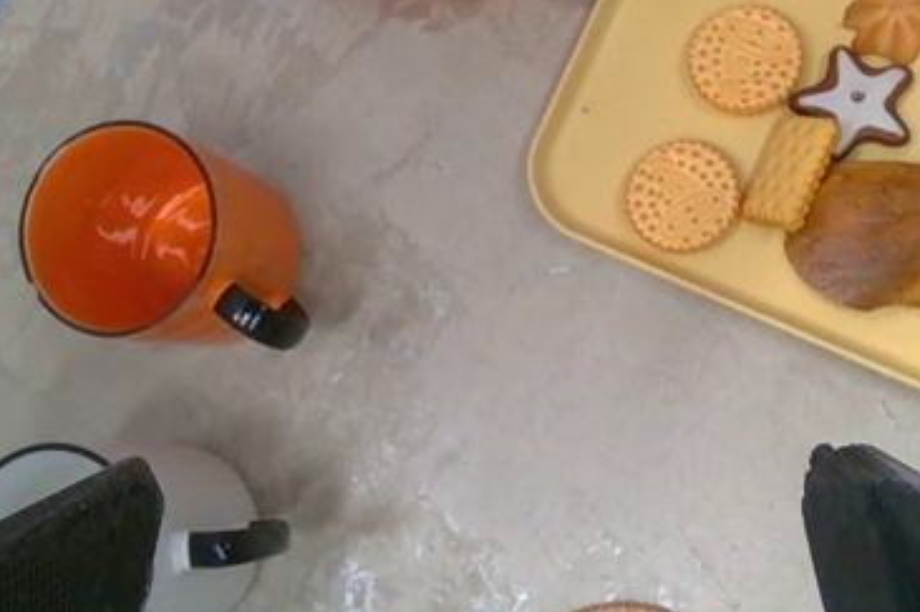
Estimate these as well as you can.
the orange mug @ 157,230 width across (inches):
4.4
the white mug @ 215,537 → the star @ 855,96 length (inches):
12.2
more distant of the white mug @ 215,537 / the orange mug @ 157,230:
orange mug
